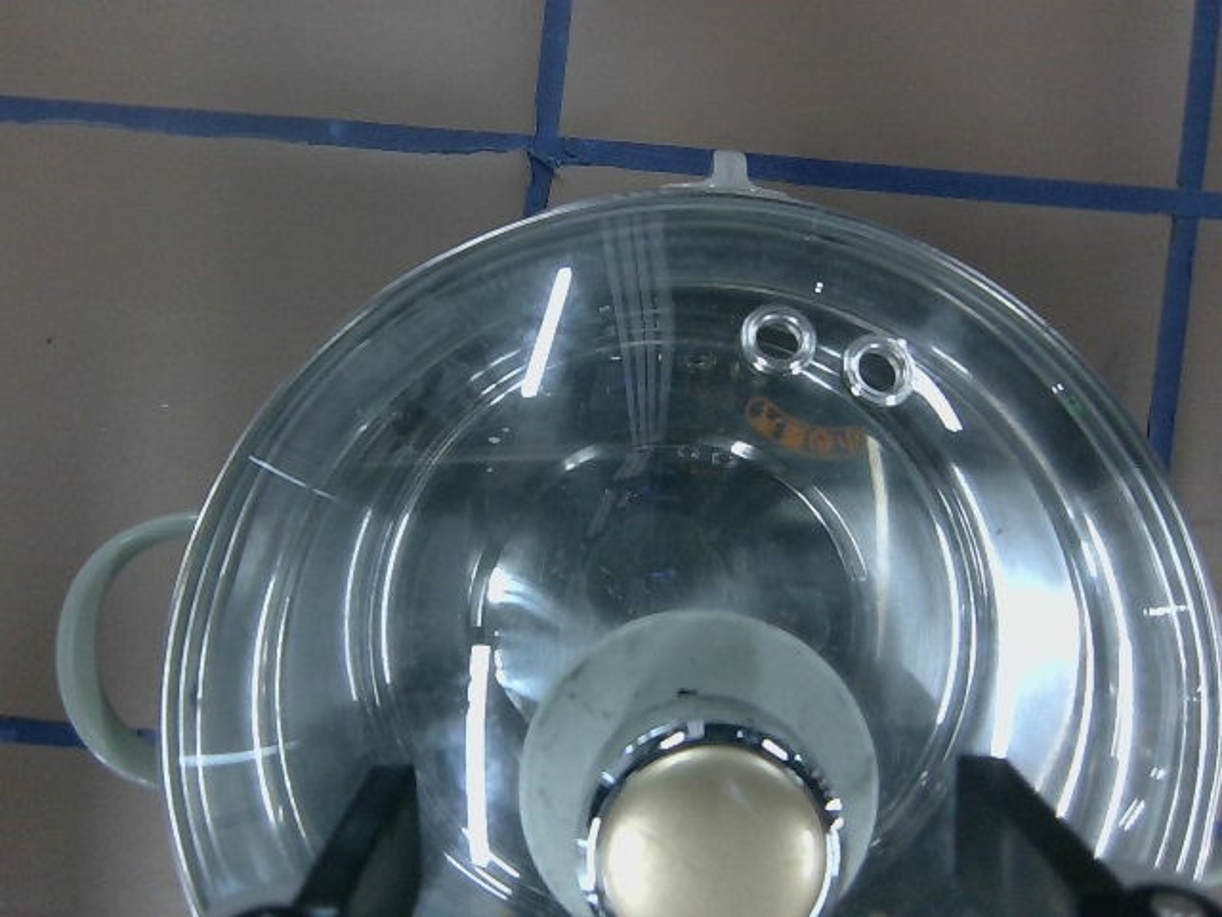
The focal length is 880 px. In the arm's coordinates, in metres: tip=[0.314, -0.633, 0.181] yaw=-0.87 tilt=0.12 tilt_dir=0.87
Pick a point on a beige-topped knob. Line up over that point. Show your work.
Beige-topped knob: at (716, 841)
Going straight down, the gripper lands at: (682, 784)
Gap right in the picture ≈ 0.005 m
Gap up in the picture ≈ -0.003 m
Picture right, in the arm's axes = (cos(yaw), sin(yaw)) = (cos(-0.87), sin(-0.87)) = (0.645, -0.764)
Picture up, in the arm's axes = (-sin(yaw), cos(yaw)) = (0.764, 0.645)
Move = gap right * picture right + gap up * picture up = 0.005 * (0.645, -0.764) + (-0.003) * (0.764, 0.645) = (0.001, -0.006) m
Target = tip + move = (0.314, -0.633) + (0.001, -0.006) = (0.315, -0.639) m
Length of the move = sqrt(0.001^2 + (-0.006)^2) = 0.006 m
Lined up before the move (within 0.02 m)? 0.006 < 0.02, so yes
